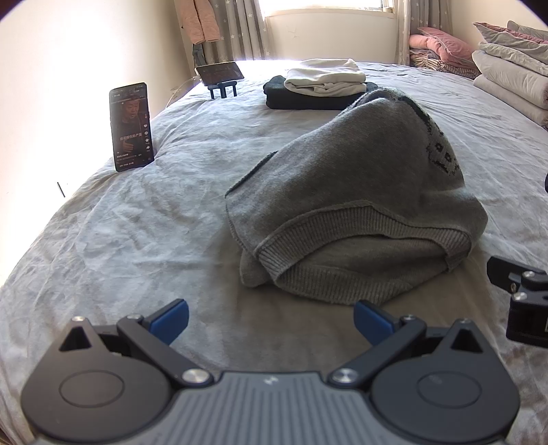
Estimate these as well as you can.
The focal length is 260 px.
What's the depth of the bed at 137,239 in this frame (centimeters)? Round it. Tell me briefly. Somewhere near 25 centimeters.
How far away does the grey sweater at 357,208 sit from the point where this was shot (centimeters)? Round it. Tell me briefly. About 20 centimeters.
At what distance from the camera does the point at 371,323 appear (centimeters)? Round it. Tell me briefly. Maybe 12 centimeters.
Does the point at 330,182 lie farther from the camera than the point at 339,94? No.
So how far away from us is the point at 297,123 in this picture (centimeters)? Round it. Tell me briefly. Roughly 44 centimeters from the viewpoint.
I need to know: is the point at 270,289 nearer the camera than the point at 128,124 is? Yes.
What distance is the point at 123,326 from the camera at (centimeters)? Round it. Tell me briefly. I'd estimate 8 centimeters.
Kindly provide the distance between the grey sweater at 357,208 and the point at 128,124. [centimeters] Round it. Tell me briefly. It comes to 42 centimeters.
